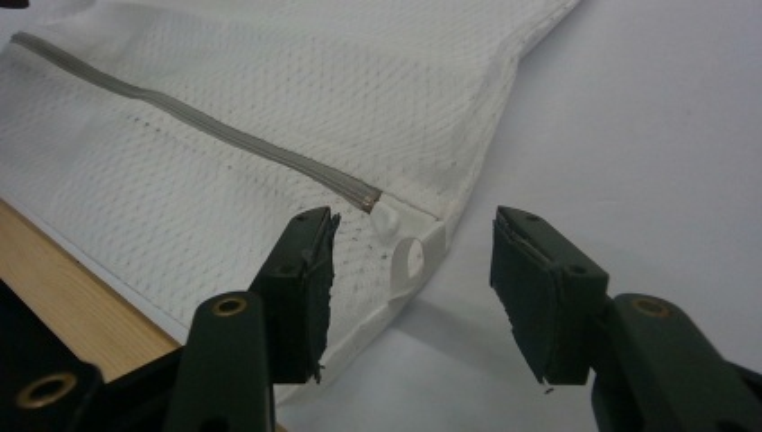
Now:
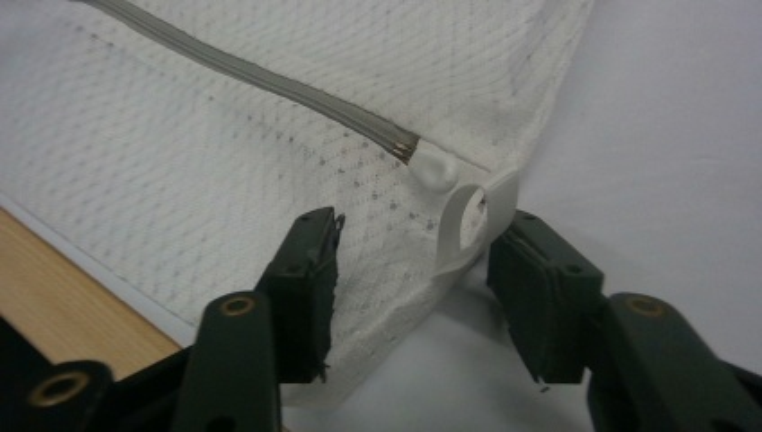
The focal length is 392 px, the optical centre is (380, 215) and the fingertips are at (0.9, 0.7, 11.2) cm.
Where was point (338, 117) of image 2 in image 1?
[322, 179]
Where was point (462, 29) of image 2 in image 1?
[421, 107]
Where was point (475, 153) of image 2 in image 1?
[423, 202]
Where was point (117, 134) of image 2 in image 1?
[159, 196]
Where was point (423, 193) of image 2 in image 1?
[379, 236]
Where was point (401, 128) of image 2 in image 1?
[368, 185]
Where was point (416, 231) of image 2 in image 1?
[376, 263]
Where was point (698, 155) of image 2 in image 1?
[604, 197]
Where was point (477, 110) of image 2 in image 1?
[424, 169]
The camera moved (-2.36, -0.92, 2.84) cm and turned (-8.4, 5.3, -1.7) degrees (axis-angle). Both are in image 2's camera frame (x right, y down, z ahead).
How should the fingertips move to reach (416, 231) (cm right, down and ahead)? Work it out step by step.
Match in image 1: (376, 263)
Lens distortion: small
Corrected for the turn = (376, 263) rotated by (8.4, -5.3, 1.7) degrees = (339, 205)
Disparity in x = 339 - 416 = -77 px
Pixels from centre = 339 - 380 = -41 px
Depth = (focal length * move right - pixels from centre * move ahead) / disparity = (392 * (-2.36) - (-41) * 2.84) / (-77) = (-925.12 - (-116.44)) / (-77) = -808.68 / (-77) = 10.5 cm
Right of the camera = (x - centre x) * depth / focal length = (416 - 380) * 10.5 / 392 = 1.0 cm
Down from the camera = (y - centre y) * depth / focal length = (231 - 215) * 10.5 / 392 = 0.4 cm
From the fingertips = (right, down, depth) - fingertips = (1.0, 0.4, 10.5) - (0.9, 0.7, 11.2) = (0.1, -0.3, -0.7) cm
Is that point where the fingertips would close? yes
